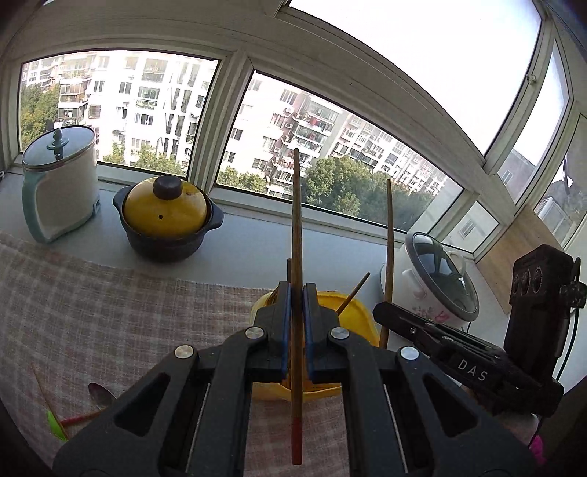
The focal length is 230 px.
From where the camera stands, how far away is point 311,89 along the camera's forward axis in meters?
0.38

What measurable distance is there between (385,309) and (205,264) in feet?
1.03

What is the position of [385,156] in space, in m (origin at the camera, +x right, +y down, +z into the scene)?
(0.245, -0.202, 0.554)

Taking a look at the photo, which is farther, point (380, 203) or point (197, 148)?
point (380, 203)

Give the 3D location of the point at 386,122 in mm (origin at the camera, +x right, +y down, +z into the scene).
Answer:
(205, -244, 435)

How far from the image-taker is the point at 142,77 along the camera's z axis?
0.29m

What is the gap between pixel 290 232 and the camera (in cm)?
54.6

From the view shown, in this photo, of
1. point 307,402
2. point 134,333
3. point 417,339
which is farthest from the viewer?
point 307,402

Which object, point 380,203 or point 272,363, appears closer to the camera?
point 272,363

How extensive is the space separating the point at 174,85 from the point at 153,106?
0.212 feet

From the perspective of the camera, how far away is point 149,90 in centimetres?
31.9

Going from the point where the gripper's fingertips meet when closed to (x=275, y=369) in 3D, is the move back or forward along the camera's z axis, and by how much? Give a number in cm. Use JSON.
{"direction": "back", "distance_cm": 6.6}

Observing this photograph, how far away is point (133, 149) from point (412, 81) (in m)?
0.68

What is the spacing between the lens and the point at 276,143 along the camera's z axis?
1.566 feet

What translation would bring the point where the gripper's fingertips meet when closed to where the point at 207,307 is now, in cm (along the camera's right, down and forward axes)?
(-13.4, 8.2, 18.5)

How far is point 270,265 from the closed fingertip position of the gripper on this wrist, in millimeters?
316

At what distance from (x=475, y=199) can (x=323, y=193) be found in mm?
625

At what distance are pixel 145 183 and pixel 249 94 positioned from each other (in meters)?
0.26

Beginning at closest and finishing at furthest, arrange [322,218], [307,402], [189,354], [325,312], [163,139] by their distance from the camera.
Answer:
1. [189,354]
2. [325,312]
3. [307,402]
4. [163,139]
5. [322,218]

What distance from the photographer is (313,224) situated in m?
0.61

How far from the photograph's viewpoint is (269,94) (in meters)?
0.39

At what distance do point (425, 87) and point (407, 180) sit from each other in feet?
0.97

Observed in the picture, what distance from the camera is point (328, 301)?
26.0 cm

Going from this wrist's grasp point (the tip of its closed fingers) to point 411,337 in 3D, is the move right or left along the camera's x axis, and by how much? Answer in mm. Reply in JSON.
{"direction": "right", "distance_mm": 82}

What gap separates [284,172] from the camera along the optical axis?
1.752ft

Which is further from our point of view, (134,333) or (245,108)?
(245,108)

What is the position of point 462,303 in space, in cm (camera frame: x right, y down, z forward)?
(35.5, 15.2, 36.4)
